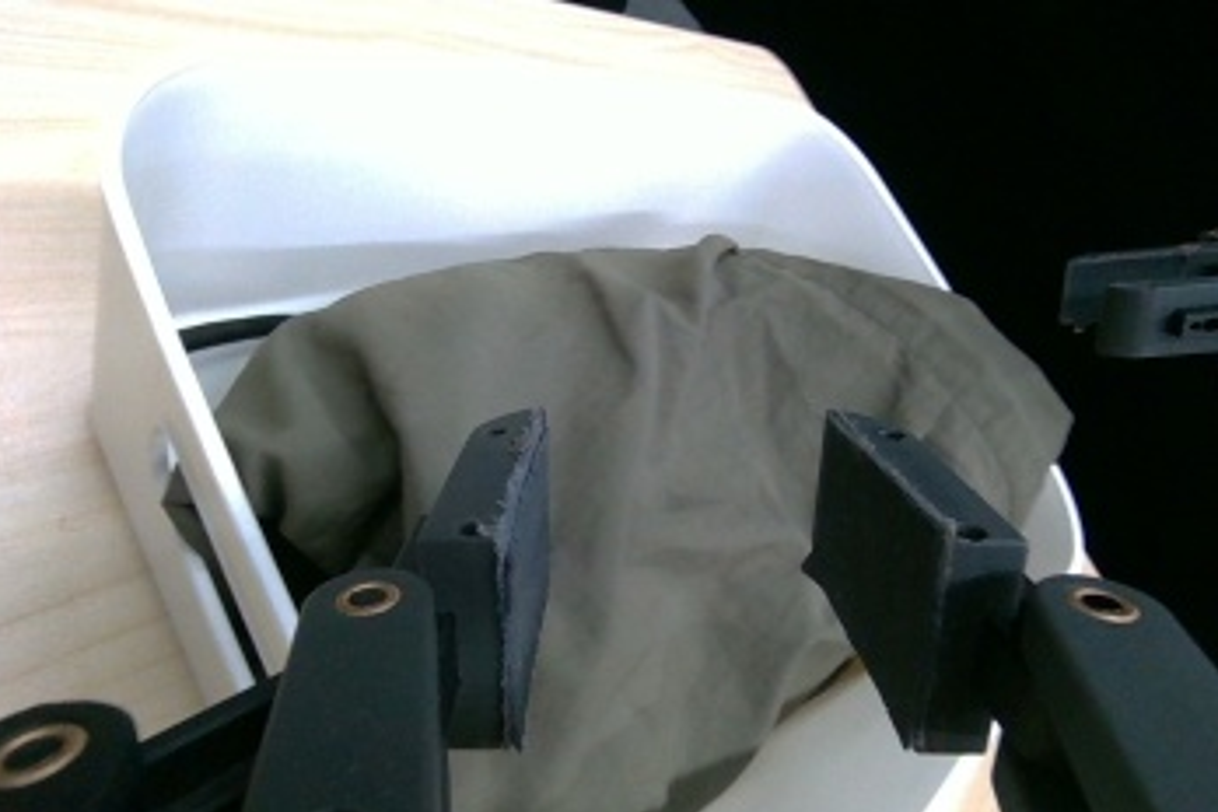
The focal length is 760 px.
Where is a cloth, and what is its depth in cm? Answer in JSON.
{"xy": [684, 351], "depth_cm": 23.4}
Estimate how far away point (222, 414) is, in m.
0.146
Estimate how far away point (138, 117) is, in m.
0.135
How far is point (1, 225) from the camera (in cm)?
19.5
